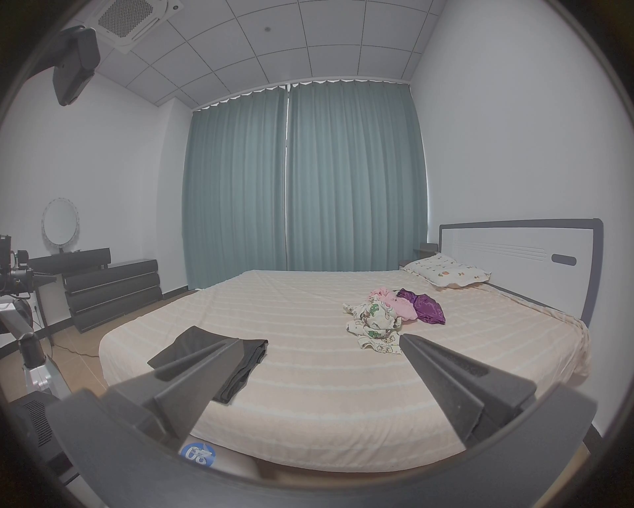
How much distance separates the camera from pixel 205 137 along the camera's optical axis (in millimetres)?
1943

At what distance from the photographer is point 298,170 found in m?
1.895

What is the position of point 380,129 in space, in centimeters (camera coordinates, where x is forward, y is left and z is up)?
(172.4, -77.1, 150.6)

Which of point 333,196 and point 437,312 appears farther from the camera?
point 333,196

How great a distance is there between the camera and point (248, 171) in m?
1.962

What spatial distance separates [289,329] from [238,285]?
2.487 feet

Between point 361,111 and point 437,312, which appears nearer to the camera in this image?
point 437,312

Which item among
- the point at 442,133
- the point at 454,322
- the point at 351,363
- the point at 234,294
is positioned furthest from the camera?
the point at 442,133

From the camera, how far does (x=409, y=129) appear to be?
168.1 cm

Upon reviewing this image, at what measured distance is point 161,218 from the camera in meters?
1.757

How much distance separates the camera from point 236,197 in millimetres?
2025

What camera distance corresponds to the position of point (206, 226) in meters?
2.120

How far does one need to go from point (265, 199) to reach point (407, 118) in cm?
208.3

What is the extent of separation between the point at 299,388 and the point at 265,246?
1.869 meters

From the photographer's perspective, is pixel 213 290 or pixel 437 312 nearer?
pixel 437 312

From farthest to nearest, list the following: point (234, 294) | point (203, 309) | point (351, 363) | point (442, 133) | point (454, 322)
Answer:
point (442, 133) > point (234, 294) > point (203, 309) > point (454, 322) > point (351, 363)

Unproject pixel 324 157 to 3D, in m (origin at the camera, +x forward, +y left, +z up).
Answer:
(1.845, -0.095, 1.126)

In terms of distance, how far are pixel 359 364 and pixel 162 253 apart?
2.601 m

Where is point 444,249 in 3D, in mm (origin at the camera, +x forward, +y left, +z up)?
(1435, -1249, 47)

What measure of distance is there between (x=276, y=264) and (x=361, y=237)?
105.7cm

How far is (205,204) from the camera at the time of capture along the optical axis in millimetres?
2079

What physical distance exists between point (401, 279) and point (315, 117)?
2.091m

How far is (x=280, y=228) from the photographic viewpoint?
2.009m
